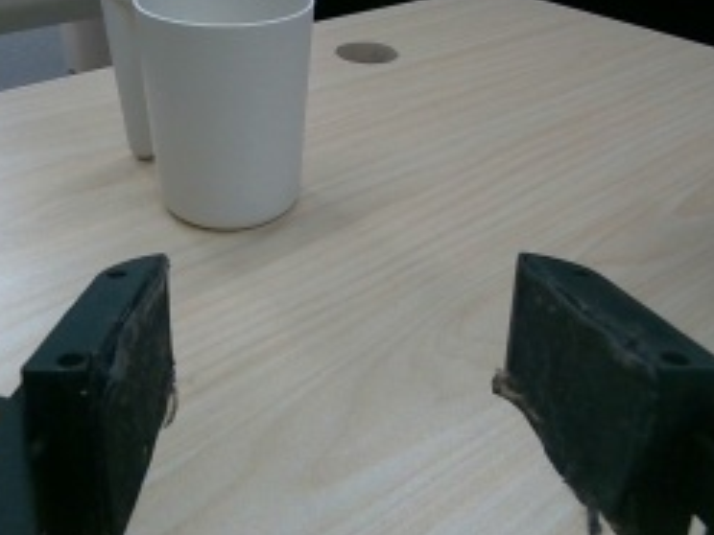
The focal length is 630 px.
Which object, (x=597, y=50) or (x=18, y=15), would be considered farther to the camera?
(x=18, y=15)

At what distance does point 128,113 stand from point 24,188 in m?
0.065

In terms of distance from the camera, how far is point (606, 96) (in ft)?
1.465

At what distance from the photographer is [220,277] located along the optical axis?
0.855ft

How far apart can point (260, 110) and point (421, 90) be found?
0.211 meters

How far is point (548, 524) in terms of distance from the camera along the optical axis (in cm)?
18.8

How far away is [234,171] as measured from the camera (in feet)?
0.866

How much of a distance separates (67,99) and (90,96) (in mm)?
15

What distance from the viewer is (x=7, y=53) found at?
2129 mm

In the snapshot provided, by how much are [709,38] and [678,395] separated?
1.217 m

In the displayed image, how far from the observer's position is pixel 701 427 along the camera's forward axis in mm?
74

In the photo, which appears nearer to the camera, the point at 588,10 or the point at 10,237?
the point at 10,237

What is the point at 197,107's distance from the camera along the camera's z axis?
0.799ft

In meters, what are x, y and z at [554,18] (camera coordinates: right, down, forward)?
(0.179, -0.229, 0.590)

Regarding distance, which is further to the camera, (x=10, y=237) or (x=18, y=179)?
(x=18, y=179)

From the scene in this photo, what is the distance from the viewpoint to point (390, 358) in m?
0.233

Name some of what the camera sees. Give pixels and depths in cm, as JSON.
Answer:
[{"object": "narrow white holder", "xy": [122, 50], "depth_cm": 29.0}, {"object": "white cup", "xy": [226, 93], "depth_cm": 23.9}]

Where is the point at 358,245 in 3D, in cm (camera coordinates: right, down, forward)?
(0.0, -1.0, 28.6)
